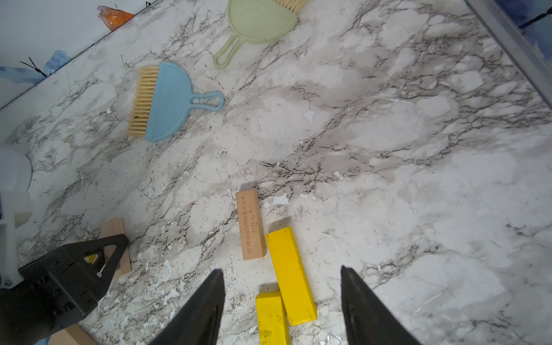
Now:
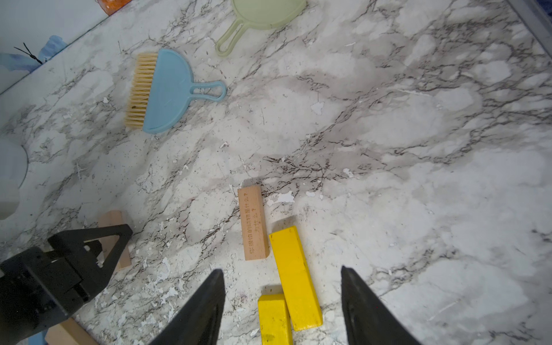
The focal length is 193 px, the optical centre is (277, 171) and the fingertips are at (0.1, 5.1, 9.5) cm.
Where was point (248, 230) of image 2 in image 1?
[246, 231]
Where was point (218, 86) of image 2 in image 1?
[216, 96]
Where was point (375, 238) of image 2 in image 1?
[365, 236]
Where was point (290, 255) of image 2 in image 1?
[286, 254]
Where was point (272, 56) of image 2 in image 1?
[266, 68]
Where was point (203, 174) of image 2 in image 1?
[202, 179]
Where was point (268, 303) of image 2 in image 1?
[265, 300]
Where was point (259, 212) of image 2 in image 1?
[256, 214]
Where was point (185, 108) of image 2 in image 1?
[185, 117]
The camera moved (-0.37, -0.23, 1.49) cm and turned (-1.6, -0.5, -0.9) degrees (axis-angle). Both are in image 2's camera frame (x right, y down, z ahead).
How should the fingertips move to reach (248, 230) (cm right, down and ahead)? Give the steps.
Match in image 1: (246, 231)
Lens distortion: small
Without the rotation = (246, 231) rotated by (1.6, 0.5, 0.9) degrees = (247, 225)
Shift in y = 225 − 230 = -5 px, too small to triangulate
Depth by eye ≈ 21.8 cm
Right of the camera ≈ -3.2 cm
Down from the camera ≈ 6.2 cm
Offset = (right, down, depth) − fingertips = (-3.2, 6.2, 21.8) − (0.1, 5.1, 9.5) = (-3.3, 1.1, 12.3) cm
Is that point where the fingertips would close? no
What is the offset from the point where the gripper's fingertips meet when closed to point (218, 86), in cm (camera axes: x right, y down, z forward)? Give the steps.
Match in image 1: (216, 96)
Lens distortion: small
Without the rotation = (216, 96) rotated by (1.6, 0.5, 0.9) degrees = (218, 89)
Shift in y = 89 − 86 = 3 px, too small to triangulate
Depth by eye ≈ 26.8 cm
Right of the camera ≈ -8.2 cm
Down from the camera ≈ -11.0 cm
Offset = (right, down, depth) − fingertips = (-8.2, -11.0, 26.8) − (0.1, 5.1, 9.5) = (-8.3, -16.1, 17.3) cm
Is that point where the fingertips would close? no
